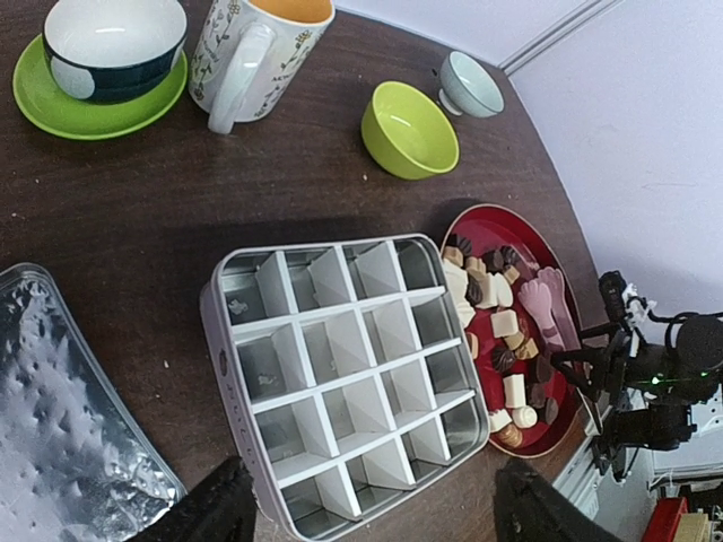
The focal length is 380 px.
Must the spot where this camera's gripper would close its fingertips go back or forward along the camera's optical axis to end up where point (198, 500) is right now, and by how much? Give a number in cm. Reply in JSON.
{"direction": "back", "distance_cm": 2.6}

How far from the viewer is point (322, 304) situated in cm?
28.8

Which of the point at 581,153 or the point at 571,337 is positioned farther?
the point at 581,153

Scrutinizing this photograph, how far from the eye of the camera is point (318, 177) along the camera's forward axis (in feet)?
1.100

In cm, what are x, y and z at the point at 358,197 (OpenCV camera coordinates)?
(-1.2, -8.1, 35.7)

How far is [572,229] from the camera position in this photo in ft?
2.110

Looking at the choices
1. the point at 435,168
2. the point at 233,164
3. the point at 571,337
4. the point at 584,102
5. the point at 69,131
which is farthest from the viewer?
the point at 584,102

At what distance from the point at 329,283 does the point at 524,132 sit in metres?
0.581

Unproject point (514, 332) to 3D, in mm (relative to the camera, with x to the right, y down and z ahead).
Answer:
(155, 54, 389)

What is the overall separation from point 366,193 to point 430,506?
0.984ft

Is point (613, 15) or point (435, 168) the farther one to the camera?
point (613, 15)

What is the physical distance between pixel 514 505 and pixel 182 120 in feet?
1.091

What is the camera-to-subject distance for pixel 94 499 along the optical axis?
162mm

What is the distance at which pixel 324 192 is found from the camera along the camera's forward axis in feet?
1.096

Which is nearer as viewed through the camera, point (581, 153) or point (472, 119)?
point (472, 119)

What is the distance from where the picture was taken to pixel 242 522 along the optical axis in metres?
0.083

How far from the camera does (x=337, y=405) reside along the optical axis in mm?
272

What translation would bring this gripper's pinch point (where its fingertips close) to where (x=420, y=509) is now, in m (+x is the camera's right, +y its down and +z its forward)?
(0.042, 0.146, 0.197)

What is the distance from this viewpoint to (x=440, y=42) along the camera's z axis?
61.7cm

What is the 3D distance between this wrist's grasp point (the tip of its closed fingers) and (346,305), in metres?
0.162

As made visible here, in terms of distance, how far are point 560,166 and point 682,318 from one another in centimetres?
53.0

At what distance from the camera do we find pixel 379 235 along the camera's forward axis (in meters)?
0.356

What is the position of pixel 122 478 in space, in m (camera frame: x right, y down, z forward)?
(-0.152, 0.120, 0.177)

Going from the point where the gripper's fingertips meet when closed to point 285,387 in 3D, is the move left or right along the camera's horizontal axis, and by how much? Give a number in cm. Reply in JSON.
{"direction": "left", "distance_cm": 6.1}

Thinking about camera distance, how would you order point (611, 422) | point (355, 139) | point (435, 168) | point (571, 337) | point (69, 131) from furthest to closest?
point (611, 422), point (571, 337), point (355, 139), point (435, 168), point (69, 131)

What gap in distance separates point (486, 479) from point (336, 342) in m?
0.223

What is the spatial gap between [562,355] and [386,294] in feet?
0.859
